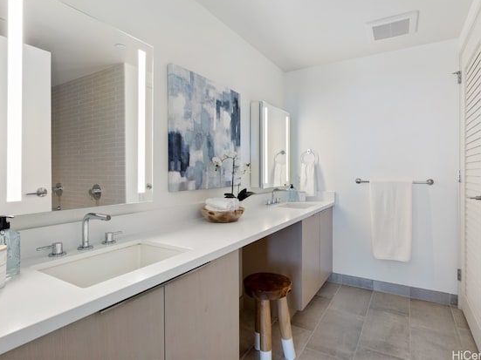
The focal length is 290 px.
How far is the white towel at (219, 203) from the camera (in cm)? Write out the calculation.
Endpoints: (204, 204), (239, 204)
Physical size ≈ 21.8 cm
Size in pixels = 239 - 204 = 35 px
Distance from the camera = focal length * physical size / size in pixels = 290 * 21.8 / 35 = 180.6 cm
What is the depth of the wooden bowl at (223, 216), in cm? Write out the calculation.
Endpoints: (201, 213), (243, 212)
Physical size ≈ 26.3 cm
Size in pixels = sqrt((243 - 201)^2 + (213 - 212)^2) = 42 px
Distance from the camera = focal length * physical size / size in pixels = 290 * 26.3 / 42 = 181.6 cm
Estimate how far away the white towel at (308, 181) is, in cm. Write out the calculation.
Endpoints: (307, 162), (307, 196)
Physical size ≈ 34.8 cm
Size in pixels = 196 - 162 = 34 px
Distance from the camera = focal length * physical size / size in pixels = 290 * 34.8 / 34 = 296.8 cm
